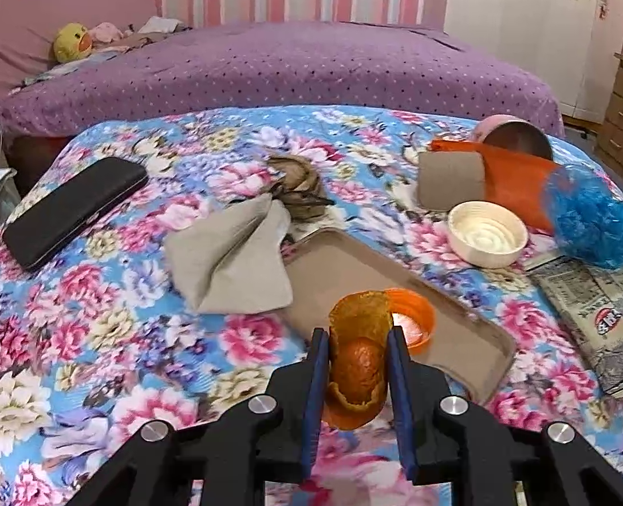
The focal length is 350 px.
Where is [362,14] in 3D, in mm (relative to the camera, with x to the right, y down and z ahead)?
(338, -1870, 2304)

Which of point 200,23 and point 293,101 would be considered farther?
point 200,23

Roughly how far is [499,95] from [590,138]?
6.305 feet

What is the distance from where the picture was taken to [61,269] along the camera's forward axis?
0.222m

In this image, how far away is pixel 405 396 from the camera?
0.079 metres

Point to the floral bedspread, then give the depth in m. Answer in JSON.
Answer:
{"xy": [71, 345], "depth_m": 0.176}

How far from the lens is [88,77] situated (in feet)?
3.131

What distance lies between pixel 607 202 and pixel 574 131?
8.799ft

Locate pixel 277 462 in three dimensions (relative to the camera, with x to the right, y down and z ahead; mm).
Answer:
(-8, 43, 64)

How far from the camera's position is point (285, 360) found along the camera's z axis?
17.5 cm

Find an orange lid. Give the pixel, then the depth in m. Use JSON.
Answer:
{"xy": [413, 317], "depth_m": 0.183}

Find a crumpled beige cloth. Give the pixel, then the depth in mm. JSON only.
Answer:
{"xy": [230, 259], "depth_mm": 209}

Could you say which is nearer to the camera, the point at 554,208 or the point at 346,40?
the point at 554,208

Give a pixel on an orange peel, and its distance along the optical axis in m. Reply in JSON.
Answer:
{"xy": [360, 363], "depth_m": 0.105}

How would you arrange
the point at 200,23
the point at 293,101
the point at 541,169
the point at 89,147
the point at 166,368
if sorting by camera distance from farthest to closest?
the point at 200,23 > the point at 293,101 > the point at 89,147 > the point at 541,169 > the point at 166,368

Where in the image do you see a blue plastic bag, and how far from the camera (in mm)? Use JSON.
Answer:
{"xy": [603, 226], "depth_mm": 169}

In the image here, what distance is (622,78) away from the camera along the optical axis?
1.333 meters

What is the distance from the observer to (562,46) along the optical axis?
174.2cm

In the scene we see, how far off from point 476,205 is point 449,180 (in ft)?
0.096

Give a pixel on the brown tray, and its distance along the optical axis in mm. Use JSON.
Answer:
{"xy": [357, 265], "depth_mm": 226}

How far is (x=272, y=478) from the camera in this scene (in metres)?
0.065

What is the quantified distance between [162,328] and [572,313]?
0.246m

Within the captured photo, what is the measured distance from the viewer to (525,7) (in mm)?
1625
